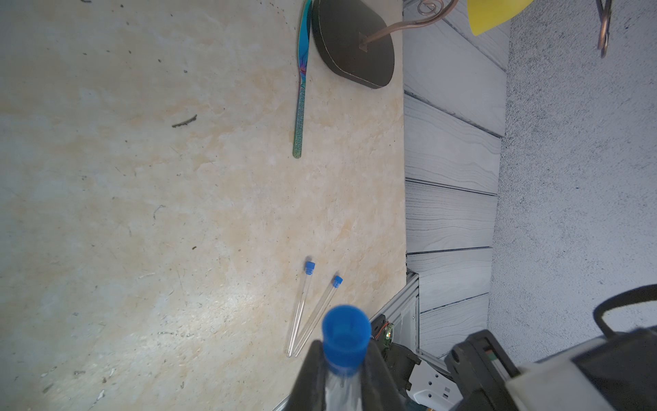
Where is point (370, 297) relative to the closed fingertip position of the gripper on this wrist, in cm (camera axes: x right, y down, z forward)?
(8.7, 13.7, 48.8)

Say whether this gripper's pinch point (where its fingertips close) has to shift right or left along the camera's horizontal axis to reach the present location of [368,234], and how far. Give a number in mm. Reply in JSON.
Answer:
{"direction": "right", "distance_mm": 78}

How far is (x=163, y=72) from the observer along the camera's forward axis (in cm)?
24.2

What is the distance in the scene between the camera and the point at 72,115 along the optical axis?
0.202 m

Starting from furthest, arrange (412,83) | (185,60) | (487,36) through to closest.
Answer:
(412,83) → (487,36) → (185,60)

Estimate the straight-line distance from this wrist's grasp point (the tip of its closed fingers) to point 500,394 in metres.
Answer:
0.105

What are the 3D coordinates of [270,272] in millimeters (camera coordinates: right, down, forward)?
(-104, 82, 367)

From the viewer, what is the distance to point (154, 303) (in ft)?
0.853

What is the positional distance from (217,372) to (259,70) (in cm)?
39.8

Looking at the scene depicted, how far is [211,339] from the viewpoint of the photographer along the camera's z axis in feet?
1.023

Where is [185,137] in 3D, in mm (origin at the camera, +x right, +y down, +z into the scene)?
(-173, -86, 263)

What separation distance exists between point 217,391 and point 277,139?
0.351 metres

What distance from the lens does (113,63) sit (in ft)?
0.708

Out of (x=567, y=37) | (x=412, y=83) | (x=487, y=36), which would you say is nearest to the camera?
(x=567, y=37)

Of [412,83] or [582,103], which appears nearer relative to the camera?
[582,103]

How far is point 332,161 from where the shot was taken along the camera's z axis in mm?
434

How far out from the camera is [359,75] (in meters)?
0.434

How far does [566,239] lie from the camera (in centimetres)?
50.4

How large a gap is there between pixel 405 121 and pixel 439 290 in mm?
505

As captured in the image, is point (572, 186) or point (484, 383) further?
point (572, 186)

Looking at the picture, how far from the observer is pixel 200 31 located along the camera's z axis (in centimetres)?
26.1

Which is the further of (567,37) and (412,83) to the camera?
(412,83)

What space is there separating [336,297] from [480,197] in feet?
1.450

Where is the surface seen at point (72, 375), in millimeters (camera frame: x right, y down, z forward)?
(-254, 141, 220)

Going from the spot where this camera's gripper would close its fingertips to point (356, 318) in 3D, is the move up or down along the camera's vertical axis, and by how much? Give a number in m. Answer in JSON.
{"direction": "up", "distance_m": 0.020}

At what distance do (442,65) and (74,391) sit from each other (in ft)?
2.653

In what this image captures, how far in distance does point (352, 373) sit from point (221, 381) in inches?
13.76
